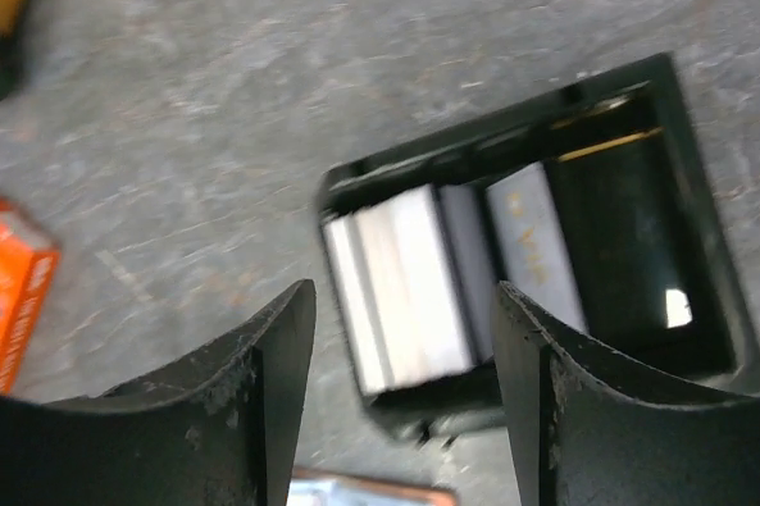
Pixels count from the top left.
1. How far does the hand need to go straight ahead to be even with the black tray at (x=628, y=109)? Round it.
about 0.08 m
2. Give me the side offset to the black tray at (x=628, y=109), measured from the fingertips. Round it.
0.09 m right
